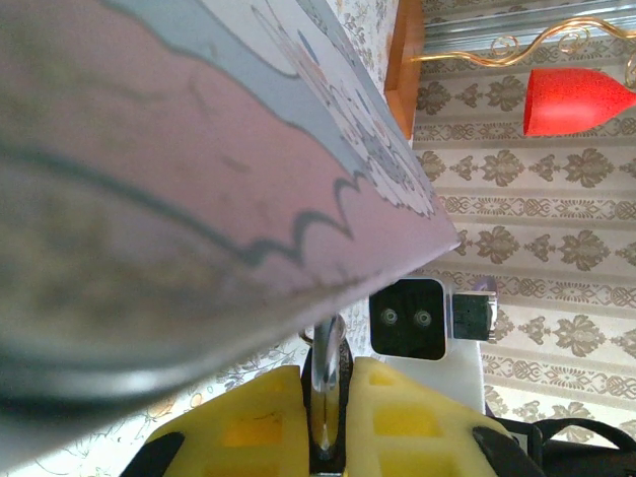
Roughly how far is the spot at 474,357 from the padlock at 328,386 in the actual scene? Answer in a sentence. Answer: That's roughly 156 mm.
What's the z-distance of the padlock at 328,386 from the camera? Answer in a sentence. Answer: The camera is 72 mm from the padlock at 328,386.
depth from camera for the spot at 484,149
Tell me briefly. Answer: About 732 mm.
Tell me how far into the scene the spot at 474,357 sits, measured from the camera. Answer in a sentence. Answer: The camera is 202 mm from the spot at 474,357.
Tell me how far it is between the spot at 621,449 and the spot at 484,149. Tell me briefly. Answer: Approximately 604 mm.
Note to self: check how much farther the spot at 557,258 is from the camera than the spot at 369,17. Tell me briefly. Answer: By about 217 mm.
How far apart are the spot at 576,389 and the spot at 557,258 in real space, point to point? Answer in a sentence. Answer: My estimate is 215 mm.
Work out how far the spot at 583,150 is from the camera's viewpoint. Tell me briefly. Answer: 668 mm from the camera.
